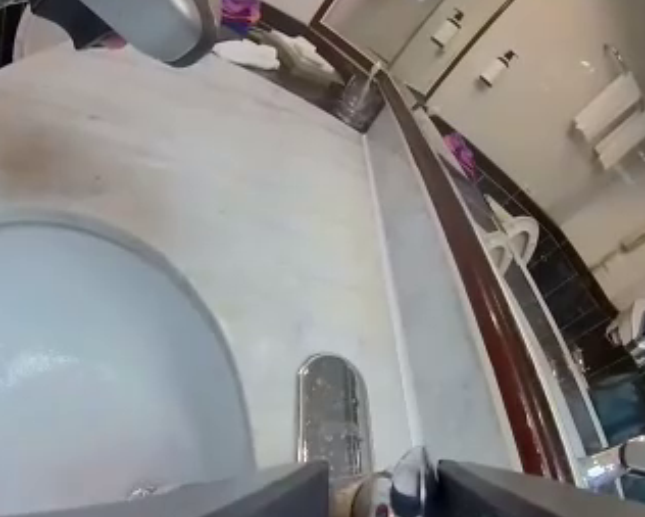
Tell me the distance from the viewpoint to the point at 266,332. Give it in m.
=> 0.262 meters
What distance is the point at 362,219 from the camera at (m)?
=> 0.473 meters
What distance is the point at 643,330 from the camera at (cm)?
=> 28.0 centimeters
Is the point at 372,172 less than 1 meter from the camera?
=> Yes
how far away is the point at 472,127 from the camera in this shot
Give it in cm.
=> 124.1 centimeters
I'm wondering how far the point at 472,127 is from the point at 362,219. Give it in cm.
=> 110.5 centimeters
